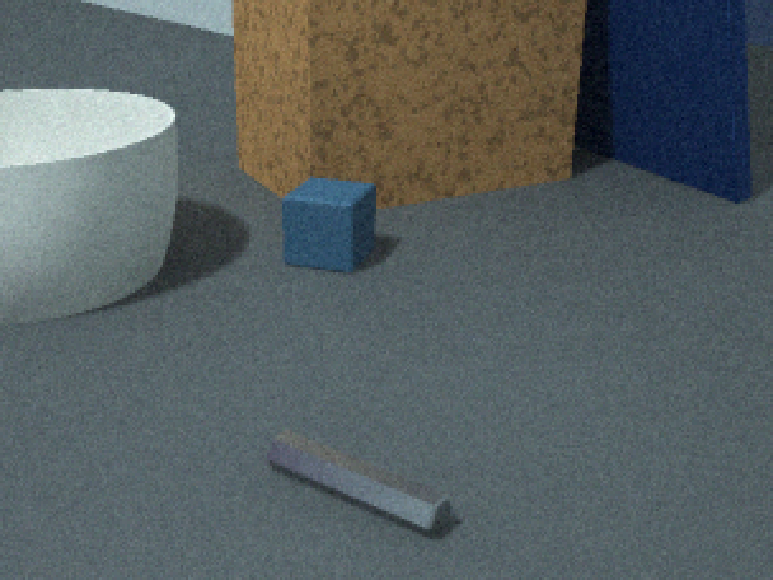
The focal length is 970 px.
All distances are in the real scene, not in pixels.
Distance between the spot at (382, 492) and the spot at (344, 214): 11.0 cm
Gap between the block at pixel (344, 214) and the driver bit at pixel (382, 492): 9.0 cm
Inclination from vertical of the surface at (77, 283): 15°
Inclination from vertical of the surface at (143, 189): 3°
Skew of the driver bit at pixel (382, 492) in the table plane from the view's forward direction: 57°
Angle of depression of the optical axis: 23°
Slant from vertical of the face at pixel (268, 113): 0°
